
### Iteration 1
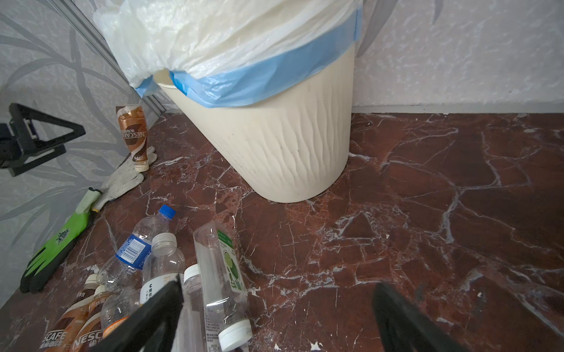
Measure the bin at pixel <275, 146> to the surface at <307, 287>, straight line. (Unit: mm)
192 mm
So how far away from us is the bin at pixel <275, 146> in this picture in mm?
234 mm
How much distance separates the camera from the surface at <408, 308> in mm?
72 mm

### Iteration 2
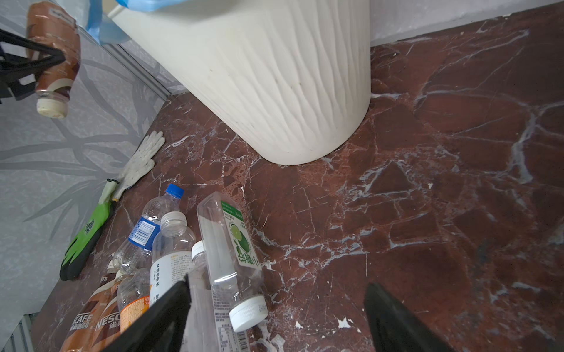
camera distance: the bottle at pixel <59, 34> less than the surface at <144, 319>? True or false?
False
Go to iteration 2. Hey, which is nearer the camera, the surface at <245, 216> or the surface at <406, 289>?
The surface at <406, 289>
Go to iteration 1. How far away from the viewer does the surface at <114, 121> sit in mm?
675 mm
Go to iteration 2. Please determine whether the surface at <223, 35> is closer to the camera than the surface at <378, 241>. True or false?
True
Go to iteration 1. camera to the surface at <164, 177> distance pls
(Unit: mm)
527 mm
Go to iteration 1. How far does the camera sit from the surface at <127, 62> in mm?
156 mm
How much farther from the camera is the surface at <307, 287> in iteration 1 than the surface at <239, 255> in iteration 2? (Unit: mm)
50 mm
